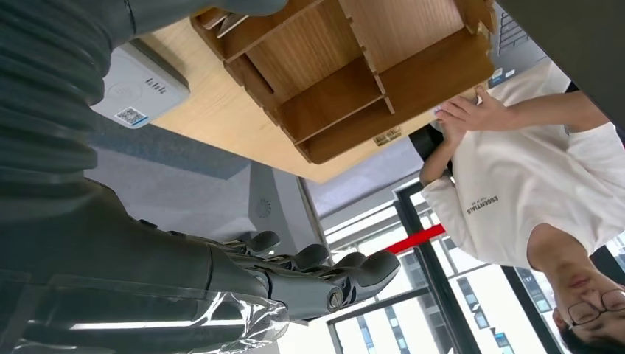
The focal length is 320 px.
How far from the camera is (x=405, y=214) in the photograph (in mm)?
3670

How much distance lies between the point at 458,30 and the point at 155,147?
1.735m

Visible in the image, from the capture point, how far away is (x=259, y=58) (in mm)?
299

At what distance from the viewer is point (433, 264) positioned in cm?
334.3

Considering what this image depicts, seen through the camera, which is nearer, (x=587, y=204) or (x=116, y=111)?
(x=116, y=111)

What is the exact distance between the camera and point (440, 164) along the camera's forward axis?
896mm

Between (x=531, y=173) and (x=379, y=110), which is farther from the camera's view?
(x=531, y=173)

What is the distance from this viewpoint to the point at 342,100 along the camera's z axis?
309 mm

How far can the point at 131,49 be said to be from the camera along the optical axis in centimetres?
28.1

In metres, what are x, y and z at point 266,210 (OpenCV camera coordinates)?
(-0.210, 0.136, 1.477)

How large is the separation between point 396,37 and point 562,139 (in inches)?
26.67

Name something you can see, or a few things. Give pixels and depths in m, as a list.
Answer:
- wooden compartment box (354, 82): 0.309 m
- white card reader (135, 84): 0.307 m

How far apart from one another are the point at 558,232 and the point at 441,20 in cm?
69.7

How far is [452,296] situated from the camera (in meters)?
3.190

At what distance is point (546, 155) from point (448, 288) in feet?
9.353

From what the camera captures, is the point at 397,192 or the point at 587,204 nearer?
the point at 587,204

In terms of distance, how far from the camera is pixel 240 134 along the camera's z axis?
19.24 inches

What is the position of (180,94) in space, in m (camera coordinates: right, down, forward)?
(-0.140, -0.092, 0.337)
